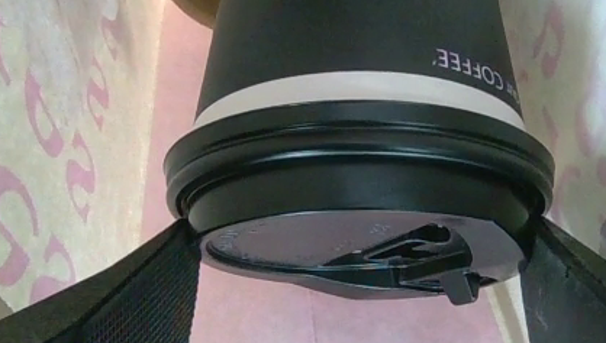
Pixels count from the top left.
<question>I need the actual distance from pixel column 310, row 117 to pixel column 392, row 130, not the on-screen one. [millimeters] Answer in JSON.</question>
<answer>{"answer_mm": 14}</answer>
<question>the depth at pixel column 419, row 155 in millimeters? Answer in JSON.</question>
<answer>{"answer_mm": 109}</answer>
<question>Camera distance of pixel column 392, row 130 in millimeters? Answer in JSON.</question>
<answer>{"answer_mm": 108}</answer>
<question>Give the depth of pixel column 389, row 49 relative to the camera. [millimeters] Answer in JSON.</question>
<answer>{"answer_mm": 118}</answer>
<question>What's the range from the camera to pixel column 310, row 117 in millimeters? Answer in JSON.</question>
<answer>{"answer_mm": 110}</answer>
<question>What depth would a depth sensor at the camera report for pixel column 164, row 330 in millimeters? Answer in JSON.</question>
<answer>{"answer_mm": 118}</answer>
